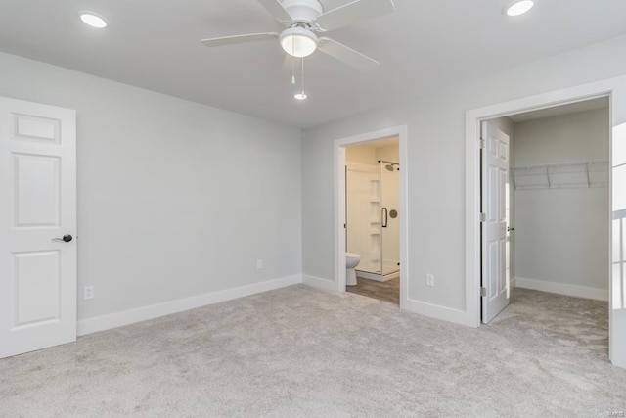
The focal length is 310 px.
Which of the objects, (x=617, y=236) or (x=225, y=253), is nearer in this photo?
(x=617, y=236)

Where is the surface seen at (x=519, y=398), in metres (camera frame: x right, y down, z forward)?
(1.28, 1.17, 1.91)

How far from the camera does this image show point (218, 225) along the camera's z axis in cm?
391

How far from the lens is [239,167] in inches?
162

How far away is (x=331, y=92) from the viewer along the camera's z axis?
3285 millimetres

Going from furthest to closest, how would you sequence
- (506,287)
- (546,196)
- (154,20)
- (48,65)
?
(546,196) > (506,287) > (48,65) > (154,20)

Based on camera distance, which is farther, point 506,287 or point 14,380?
point 506,287

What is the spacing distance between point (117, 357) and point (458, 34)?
3.55 metres

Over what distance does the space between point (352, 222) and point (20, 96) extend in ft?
14.9

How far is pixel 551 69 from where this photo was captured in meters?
2.60

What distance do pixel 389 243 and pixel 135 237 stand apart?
4.42 meters

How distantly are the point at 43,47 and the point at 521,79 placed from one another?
398 cm

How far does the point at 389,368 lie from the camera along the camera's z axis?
2.27 metres

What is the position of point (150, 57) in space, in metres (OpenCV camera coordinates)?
(-1.35, -1.26, 2.56)

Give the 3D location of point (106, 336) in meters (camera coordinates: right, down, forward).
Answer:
(-1.90, 1.17, 2.84)

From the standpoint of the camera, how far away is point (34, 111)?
253 cm

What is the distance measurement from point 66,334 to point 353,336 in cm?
252

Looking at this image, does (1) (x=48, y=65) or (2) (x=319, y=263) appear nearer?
(1) (x=48, y=65)

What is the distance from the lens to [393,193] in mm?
6102

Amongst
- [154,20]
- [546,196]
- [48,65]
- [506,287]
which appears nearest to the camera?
[154,20]

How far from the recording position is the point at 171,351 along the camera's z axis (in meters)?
2.54

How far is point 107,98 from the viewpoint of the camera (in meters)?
3.04

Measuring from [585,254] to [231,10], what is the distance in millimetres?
4926
